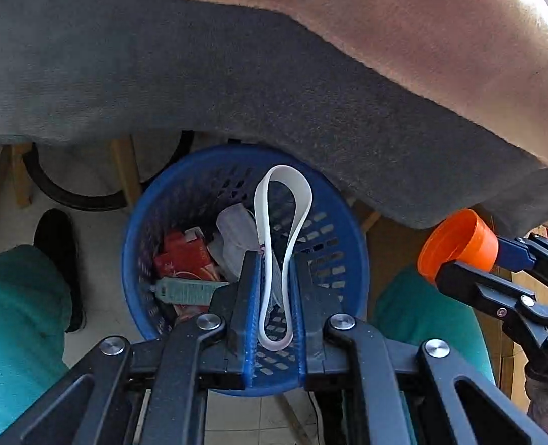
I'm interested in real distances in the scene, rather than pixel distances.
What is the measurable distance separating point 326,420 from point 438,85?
775mm

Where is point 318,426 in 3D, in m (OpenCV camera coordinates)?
(0.113, 0.536, 0.675)

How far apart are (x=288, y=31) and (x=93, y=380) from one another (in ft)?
0.517

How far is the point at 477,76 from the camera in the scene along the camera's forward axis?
0.118m

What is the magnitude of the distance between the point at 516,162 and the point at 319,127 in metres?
0.173

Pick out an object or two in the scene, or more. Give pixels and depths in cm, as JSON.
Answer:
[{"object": "red packet", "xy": [183, 256], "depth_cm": 40.7}, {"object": "blue slatted basket", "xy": [339, 238], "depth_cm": 36.0}, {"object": "orange cap", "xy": [457, 243], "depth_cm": 14.7}, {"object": "black shoe", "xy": [57, 238], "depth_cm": 50.9}]

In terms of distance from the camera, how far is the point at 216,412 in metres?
0.599

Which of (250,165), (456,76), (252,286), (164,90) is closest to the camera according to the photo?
(252,286)

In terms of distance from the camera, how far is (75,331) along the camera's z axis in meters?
0.519

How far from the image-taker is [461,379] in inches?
2.24

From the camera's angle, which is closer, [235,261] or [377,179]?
[377,179]

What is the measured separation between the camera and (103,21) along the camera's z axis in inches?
4.45

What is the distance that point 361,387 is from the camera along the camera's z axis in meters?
0.060

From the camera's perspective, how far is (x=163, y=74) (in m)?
0.156

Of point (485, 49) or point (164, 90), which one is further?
point (164, 90)

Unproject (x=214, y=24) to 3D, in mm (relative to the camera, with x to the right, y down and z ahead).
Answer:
(-29, -95, 127)

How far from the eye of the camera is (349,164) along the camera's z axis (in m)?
0.247

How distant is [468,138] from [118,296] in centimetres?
63.6
